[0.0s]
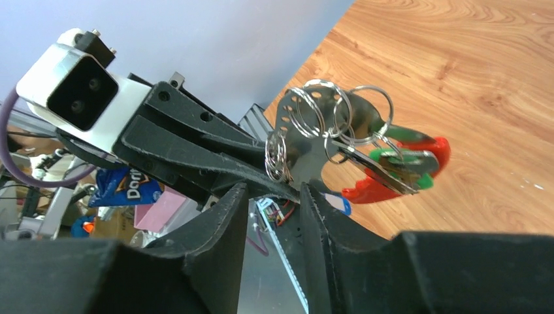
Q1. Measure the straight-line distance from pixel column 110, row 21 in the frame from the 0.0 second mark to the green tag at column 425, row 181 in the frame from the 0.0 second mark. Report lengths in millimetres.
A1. 641 millimetres

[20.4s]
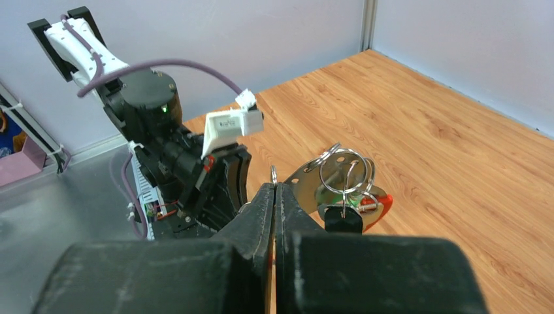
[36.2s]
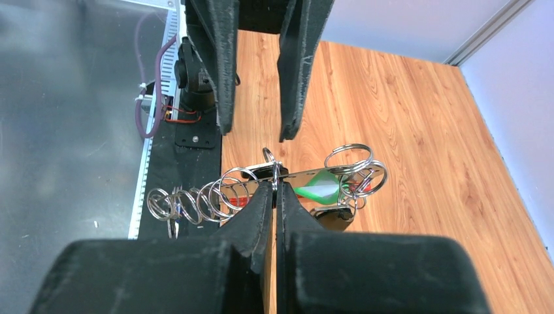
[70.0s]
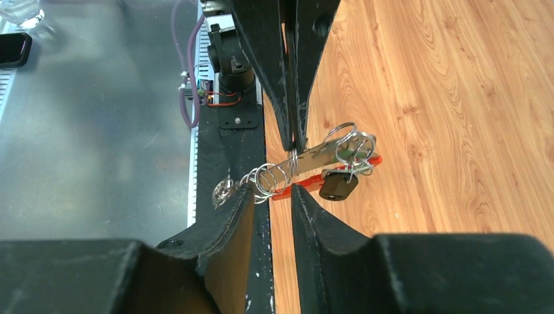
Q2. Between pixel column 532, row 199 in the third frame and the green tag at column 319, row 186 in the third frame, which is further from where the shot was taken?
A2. pixel column 532, row 199 in the third frame

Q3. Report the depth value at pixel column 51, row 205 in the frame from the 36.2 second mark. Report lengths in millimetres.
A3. 397 millimetres

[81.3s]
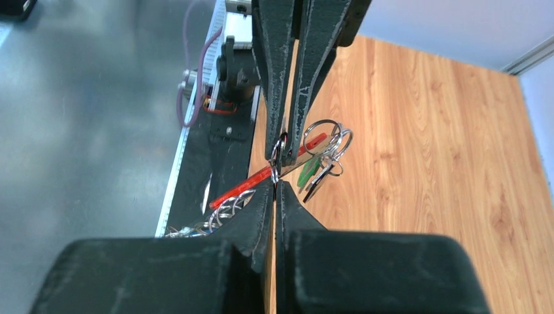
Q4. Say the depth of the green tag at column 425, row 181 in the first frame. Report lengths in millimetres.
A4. 130 millimetres

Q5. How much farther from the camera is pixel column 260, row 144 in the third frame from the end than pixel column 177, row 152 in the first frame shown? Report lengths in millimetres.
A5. 347 millimetres

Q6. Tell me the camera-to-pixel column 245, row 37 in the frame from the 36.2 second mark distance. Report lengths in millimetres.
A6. 663 millimetres

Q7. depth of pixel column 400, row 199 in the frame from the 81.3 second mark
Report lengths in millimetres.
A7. 560 millimetres

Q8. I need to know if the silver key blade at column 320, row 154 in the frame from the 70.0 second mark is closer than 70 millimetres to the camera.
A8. no

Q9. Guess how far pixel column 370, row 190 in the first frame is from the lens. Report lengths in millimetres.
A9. 183 millimetres

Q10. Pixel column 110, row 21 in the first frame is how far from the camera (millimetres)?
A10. 551 millimetres

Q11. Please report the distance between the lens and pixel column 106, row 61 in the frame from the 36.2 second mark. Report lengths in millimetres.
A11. 531 millimetres

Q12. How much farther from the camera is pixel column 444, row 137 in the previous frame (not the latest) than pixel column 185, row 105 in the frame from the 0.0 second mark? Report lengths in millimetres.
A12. 324 millimetres

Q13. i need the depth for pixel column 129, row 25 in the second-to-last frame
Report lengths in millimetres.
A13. 587 millimetres

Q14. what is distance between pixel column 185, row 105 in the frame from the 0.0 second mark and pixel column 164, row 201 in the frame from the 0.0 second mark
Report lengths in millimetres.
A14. 693 millimetres

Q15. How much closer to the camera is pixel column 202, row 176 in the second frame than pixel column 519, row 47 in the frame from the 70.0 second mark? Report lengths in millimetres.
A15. 294 millimetres

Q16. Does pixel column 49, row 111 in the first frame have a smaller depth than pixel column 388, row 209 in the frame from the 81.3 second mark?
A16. yes

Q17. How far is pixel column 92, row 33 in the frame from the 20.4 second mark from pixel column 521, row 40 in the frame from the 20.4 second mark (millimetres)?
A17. 834 millimetres

